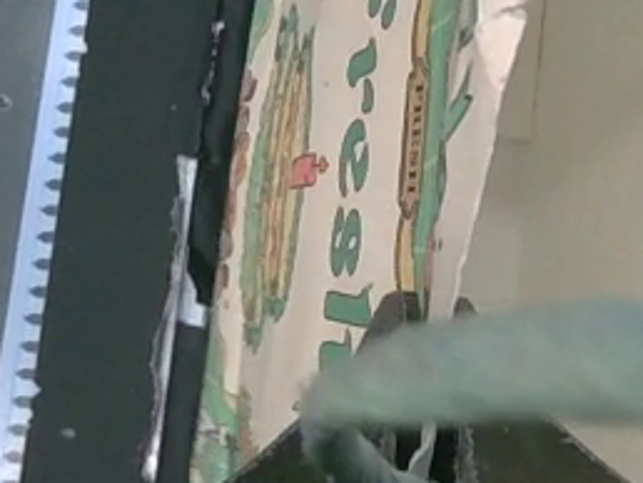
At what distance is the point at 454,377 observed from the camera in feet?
0.360

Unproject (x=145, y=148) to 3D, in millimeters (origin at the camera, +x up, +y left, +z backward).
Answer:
(39, 71, -410)

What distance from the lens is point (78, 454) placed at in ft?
1.323

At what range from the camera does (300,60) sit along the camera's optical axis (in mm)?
223

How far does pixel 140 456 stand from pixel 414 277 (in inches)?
11.39

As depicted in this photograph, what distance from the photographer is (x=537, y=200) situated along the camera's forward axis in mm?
370

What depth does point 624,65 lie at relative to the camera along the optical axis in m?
0.347

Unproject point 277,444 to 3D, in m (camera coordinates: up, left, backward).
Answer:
(-0.019, 0.004, -0.094)

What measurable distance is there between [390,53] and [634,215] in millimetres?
213

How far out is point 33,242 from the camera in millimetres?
412

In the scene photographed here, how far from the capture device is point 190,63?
41.2cm

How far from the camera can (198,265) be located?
40.5 centimetres

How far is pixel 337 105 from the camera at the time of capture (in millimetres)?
185

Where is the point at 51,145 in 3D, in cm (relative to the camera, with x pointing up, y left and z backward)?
(4.0, 11.0, -41.4)

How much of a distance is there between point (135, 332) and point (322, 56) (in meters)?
0.229
